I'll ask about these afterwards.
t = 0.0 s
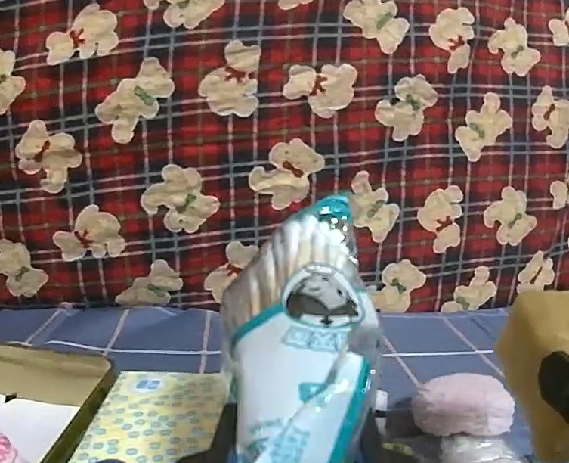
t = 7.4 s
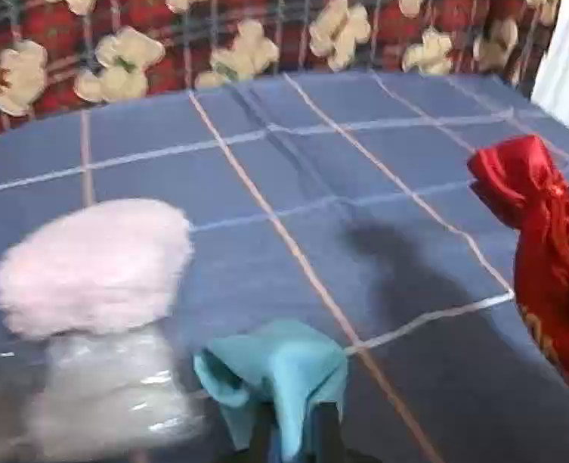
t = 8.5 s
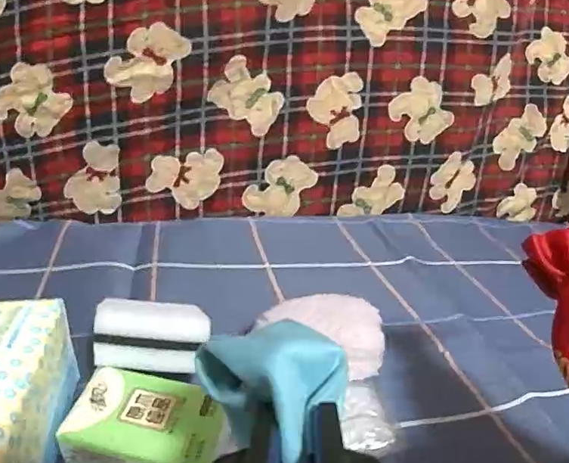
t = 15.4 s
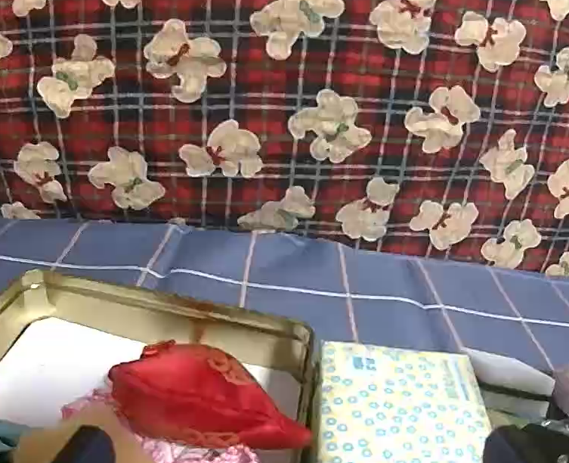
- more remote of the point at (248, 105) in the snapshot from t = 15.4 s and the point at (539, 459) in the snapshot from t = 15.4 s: the point at (248, 105) in the snapshot from t = 15.4 s
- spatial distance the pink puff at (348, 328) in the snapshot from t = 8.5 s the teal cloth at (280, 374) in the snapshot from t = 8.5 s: 12.2 centimetres
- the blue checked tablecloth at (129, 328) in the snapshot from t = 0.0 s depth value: 43.0 centimetres
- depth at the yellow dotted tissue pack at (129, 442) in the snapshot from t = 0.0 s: 18.3 centimetres
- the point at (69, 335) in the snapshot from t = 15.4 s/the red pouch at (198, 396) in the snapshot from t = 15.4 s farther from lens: the point at (69, 335) in the snapshot from t = 15.4 s
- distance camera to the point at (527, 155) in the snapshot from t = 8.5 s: 51.9 centimetres
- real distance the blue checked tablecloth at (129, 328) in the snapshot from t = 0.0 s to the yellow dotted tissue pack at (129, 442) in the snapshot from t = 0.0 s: 26.1 centimetres
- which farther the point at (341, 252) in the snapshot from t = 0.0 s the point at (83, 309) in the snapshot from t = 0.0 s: the point at (83, 309) in the snapshot from t = 0.0 s
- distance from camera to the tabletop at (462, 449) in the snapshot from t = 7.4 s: 13.6 centimetres
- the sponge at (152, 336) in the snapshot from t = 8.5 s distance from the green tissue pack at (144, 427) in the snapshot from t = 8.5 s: 5.2 centimetres
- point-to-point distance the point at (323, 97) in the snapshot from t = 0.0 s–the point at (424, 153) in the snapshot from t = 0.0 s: 13.1 centimetres
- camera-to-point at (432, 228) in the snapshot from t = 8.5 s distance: 48.0 centimetres
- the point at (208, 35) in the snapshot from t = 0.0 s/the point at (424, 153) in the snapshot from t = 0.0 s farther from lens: the point at (424, 153) in the snapshot from t = 0.0 s
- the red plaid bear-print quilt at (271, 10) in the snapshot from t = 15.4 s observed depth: 36.2 centimetres
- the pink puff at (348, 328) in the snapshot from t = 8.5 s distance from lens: 22.6 centimetres
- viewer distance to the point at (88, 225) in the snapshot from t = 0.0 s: 44.5 centimetres
